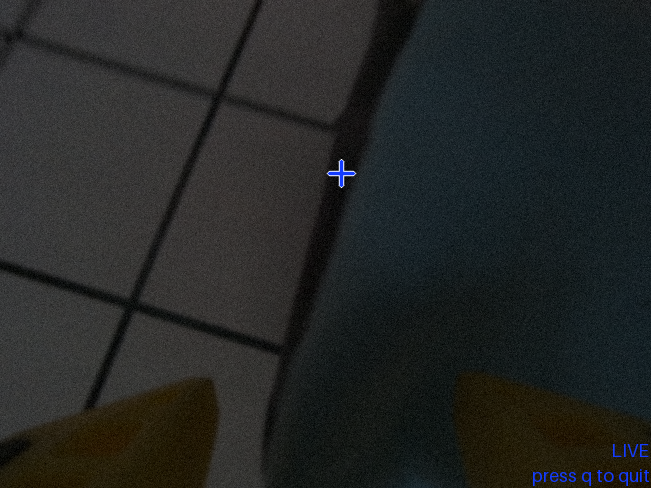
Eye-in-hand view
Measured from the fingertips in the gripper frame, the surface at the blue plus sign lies 0.4 centimetres right, 2.6 centimetres up and 9.3 centimetres forward.
